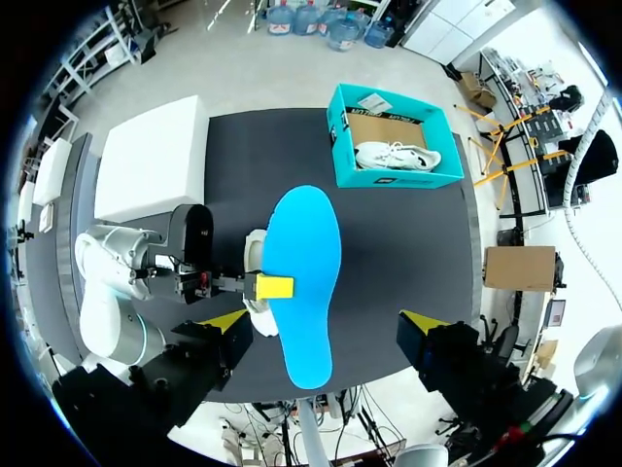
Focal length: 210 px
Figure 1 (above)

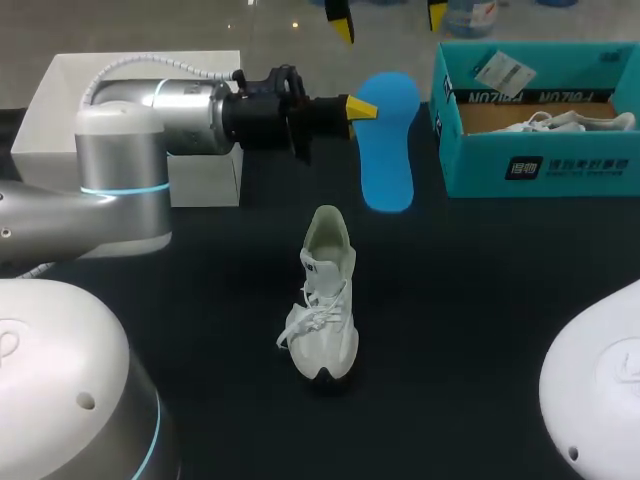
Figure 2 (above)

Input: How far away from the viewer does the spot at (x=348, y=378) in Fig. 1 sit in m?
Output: 0.588 metres.
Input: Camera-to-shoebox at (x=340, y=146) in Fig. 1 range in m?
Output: 0.518 metres.
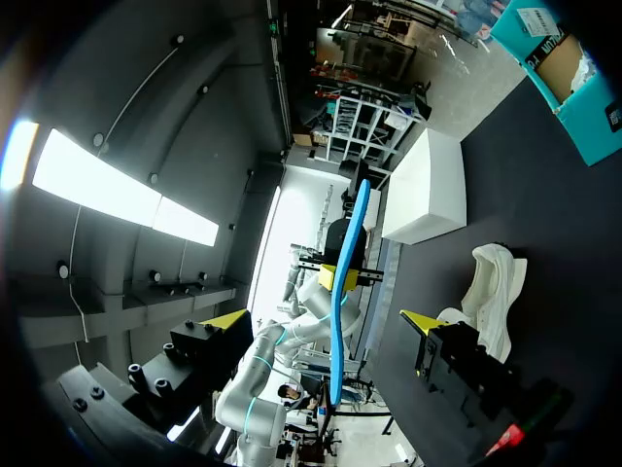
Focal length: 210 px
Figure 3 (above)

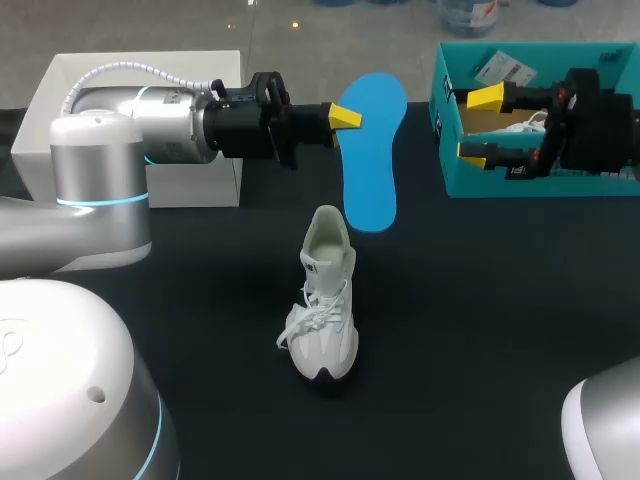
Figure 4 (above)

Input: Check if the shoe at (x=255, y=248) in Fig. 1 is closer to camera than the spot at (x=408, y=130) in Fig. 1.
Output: Yes.
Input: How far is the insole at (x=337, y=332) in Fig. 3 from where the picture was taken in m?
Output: 0.188 metres.
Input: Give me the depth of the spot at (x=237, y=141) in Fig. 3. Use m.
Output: 3.687 metres.
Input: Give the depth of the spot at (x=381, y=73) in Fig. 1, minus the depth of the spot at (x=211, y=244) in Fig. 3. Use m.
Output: -0.712 metres.
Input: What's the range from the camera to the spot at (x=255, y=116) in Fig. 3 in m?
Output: 3.521 metres.
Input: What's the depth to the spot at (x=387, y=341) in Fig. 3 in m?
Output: 0.817 metres.
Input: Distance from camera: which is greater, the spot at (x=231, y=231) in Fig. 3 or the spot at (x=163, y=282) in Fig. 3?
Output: The spot at (x=231, y=231) in Fig. 3.
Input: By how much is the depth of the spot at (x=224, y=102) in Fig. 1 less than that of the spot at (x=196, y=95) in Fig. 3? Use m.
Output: 0.680 metres.
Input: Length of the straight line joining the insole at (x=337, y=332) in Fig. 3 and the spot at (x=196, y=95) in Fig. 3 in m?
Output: 3.328 metres.
